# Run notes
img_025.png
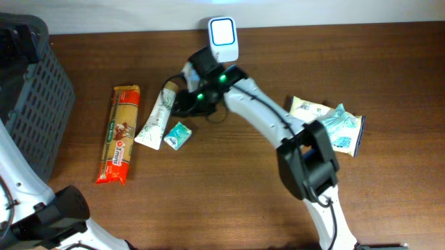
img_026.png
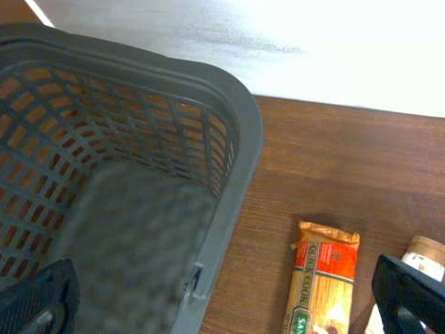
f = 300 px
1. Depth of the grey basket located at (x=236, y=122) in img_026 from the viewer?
24.0 cm, roughly.
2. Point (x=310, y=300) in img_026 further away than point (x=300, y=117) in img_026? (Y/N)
N
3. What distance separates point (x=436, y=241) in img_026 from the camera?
It's roughly 45.8 cm from the lens.
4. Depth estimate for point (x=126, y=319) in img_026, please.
41.3 cm.
